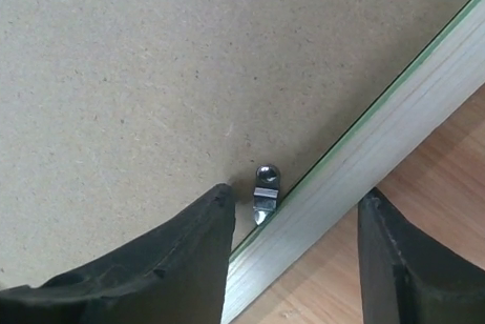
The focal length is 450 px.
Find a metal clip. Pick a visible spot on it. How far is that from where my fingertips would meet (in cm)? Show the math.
Where the fingertips would meet: pixel (289, 197), depth ≈ 14.9 cm
Metal clip: pixel (267, 189), depth ≈ 14.7 cm
Ahead = object depth - fingertip depth = 14.7 - 14.9 = -0.2 cm
Right of the fingertips ≈ -0.7 cm
Down from the fingertips ≈ -0.3 cm
Distance = √(ahead² + right² + down²) = √((-0.2)² + (-0.7)² + (-0.3)²) = 0.8 cm
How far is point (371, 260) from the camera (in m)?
0.109
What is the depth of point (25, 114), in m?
0.156
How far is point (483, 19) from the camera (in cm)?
10.6
